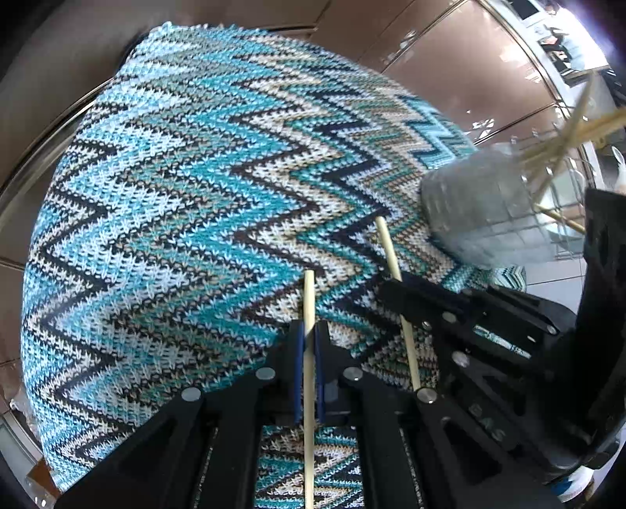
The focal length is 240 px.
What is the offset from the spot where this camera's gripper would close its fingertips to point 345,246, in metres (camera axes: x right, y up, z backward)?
(0.021, 0.045, -0.013)

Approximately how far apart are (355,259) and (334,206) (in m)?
0.035

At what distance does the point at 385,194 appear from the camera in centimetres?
16.5

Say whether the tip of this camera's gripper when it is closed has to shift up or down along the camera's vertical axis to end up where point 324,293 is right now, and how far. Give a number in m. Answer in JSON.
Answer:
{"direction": "up", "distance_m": 0.018}

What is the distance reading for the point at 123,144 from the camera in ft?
0.314

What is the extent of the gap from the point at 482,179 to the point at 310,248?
0.128 m

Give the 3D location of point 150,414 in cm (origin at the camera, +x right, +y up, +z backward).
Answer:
(-8.1, -7.7, -8.4)

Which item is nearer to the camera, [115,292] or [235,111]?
[115,292]

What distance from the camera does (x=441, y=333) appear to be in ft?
0.322

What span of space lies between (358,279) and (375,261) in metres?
0.019

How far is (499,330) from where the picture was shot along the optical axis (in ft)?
0.351

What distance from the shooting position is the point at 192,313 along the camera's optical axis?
0.343 ft

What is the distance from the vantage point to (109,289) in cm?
8.7

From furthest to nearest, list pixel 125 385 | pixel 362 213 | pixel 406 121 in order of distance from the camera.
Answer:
1. pixel 406 121
2. pixel 362 213
3. pixel 125 385

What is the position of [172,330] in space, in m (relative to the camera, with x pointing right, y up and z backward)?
(-0.066, -0.032, -0.099)

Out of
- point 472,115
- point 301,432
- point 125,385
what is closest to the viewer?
point 125,385

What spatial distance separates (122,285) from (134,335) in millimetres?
25

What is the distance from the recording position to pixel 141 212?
99mm

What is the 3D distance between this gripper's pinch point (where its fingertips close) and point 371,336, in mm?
42

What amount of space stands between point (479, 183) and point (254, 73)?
0.183 meters

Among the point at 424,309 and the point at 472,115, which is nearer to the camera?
the point at 424,309

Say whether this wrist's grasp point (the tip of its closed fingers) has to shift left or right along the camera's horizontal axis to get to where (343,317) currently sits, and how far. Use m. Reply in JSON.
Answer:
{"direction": "right", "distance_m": 0.020}

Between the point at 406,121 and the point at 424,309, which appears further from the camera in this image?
the point at 406,121

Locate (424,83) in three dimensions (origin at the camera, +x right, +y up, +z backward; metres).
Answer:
(0.430, 0.675, -0.635)

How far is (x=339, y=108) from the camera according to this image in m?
0.161

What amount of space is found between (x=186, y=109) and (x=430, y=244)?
0.206 metres

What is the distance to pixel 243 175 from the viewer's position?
124 mm
